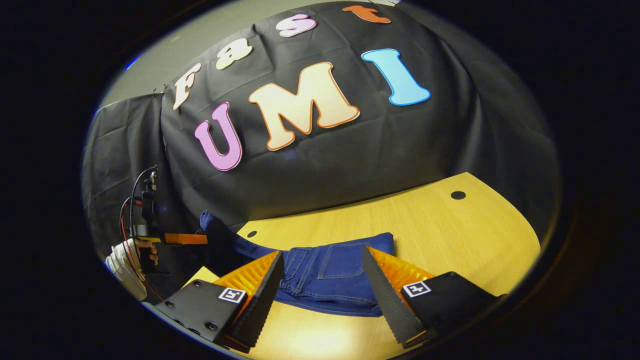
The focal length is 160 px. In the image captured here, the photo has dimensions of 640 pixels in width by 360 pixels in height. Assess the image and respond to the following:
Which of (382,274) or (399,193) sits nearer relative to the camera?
(382,274)

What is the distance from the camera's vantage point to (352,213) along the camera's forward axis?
1.880 ft

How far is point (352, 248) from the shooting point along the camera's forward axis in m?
0.356

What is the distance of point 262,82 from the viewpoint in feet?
1.632

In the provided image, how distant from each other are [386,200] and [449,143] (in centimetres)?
38.6

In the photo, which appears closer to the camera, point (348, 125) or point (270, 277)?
point (270, 277)

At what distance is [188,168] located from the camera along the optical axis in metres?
0.667

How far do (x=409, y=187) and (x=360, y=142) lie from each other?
0.927 feet

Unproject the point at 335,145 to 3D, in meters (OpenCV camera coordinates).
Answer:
(0.052, -0.156, 0.551)

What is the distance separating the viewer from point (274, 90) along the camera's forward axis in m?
0.506

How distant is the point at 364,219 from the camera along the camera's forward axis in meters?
0.514

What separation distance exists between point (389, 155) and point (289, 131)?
376 mm

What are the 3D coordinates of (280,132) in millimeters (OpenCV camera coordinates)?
(-150, -218, 561)

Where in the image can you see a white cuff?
(123, 263)

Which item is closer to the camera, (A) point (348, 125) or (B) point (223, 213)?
(A) point (348, 125)

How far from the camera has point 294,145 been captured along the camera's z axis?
574 millimetres

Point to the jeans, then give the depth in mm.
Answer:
(330,275), 302 mm

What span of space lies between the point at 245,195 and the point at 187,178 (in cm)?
43.5

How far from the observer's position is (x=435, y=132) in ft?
1.507
